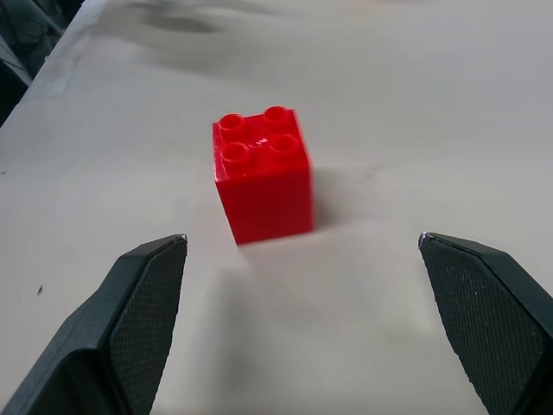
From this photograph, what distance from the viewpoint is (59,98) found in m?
0.217

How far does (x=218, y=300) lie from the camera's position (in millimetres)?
115

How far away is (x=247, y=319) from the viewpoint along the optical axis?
11.1cm

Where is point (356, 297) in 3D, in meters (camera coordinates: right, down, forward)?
(0.028, 0.030, 0.112)

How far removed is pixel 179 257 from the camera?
0.308ft

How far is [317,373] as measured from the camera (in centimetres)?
9.8

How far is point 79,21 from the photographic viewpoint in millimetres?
292

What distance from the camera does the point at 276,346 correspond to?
10.4cm

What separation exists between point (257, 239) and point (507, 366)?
85mm

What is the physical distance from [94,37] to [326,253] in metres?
0.263

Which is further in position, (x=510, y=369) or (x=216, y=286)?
(x=216, y=286)

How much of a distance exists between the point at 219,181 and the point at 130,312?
5.5 centimetres

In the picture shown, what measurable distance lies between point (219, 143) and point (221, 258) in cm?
4.3

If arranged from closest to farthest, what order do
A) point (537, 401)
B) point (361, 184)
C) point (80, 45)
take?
point (537, 401), point (361, 184), point (80, 45)

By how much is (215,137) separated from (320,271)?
2.40 inches

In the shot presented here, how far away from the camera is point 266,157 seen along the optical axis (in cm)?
11.4

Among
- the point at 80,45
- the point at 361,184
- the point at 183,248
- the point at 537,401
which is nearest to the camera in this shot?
the point at 537,401

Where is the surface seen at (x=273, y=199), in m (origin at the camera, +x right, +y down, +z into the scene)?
(0.000, -0.003, 0.117)

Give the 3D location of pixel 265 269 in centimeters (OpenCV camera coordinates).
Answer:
(-0.2, 2.3, 12.6)

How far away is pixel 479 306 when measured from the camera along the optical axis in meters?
0.074

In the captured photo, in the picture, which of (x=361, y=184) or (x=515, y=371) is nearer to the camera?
(x=515, y=371)

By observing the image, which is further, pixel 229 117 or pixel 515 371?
pixel 229 117

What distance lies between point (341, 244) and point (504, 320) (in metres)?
0.065
